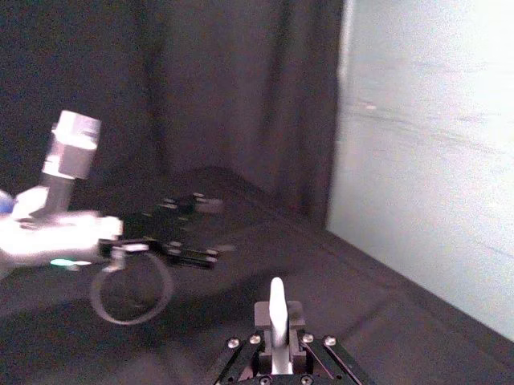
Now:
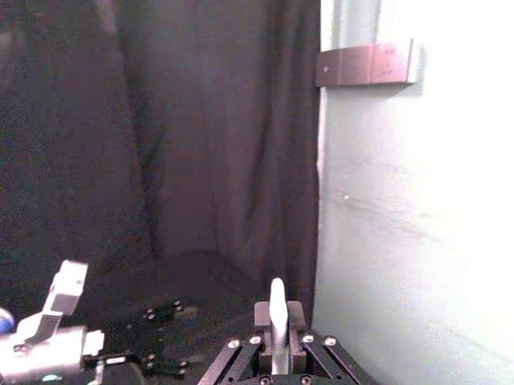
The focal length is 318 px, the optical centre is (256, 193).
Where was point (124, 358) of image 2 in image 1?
[145, 246]
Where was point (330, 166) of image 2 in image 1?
[354, 72]
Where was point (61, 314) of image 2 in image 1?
[72, 178]
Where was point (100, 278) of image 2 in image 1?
[106, 192]
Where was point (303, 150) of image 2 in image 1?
[325, 54]
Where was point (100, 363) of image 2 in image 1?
[120, 249]
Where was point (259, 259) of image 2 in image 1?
[272, 179]
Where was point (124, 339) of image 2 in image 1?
[143, 227]
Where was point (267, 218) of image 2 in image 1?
[282, 133]
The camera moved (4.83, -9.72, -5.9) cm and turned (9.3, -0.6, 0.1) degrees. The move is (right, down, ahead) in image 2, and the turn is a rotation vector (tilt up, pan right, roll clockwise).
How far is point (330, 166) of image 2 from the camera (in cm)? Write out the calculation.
In image 1: (354, 72)
Lens distortion: small
Without the rotation = (354, 72) rotated by (-9.3, 0.6, -0.1) degrees = (353, 128)
Parallax in y = 128 − 166 = -38 px
Pixels from centre = 128 − 193 = -65 px
Depth = (focal length × move down − pixels from centre × move ahead) ÷ parallax = (318 × (-9.72) − (-65) × (-5.9)) ÷ (-38) = (-3090.96 − 383.5) ÷ (-38) = -3474.46 ÷ (-38) = 91.4 cm
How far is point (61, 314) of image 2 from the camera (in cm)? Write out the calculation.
In image 1: (72, 178)
Lens distortion: small
Without the rotation = (72, 178) rotated by (-9.3, 0.6, -0.1) degrees = (75, 230)
Parallax in y = 230 − 314 = -84 px
Pixels from centre = 230 − 193 = 37 px
Depth = (focal length × move down − pixels from centre × move ahead) ÷ parallax = (318 × (-9.72) − 37 × (-5.9)) ÷ (-84) = (-3090.96 − (-218.3)) ÷ (-84) = -2872.66 ÷ (-84) = 34.2 cm
